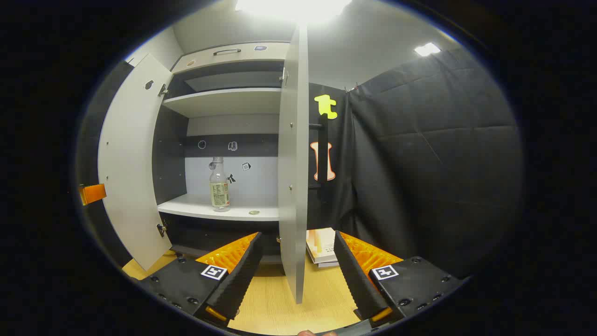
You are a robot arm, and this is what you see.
Let me know the depth of point (350, 186). Measure in centimeters.
=> Roughly 109.2 centimetres
How much distance separates the camera from point (359, 119)? Measure in centimeters.
=> Roughly 108.1 centimetres
distance camera point (369, 100)
Measure in centimeters.
=> Roughly 94.6 centimetres
If I'm looking through this camera, how far away is point (198, 177)? Measure in centimeters.
=> Roughly 61.6 centimetres
What's the depth of point (394, 204) in this frame? Measure in centimeters.
=> Roughly 76.0 centimetres
Which is farther away in this picture, point (333, 172) or point (390, 138)?
=> Point (333, 172)
Any idea how far point (333, 172) is from point (369, 100)? Measure in centimeters.
=> Roughly 71.7 centimetres
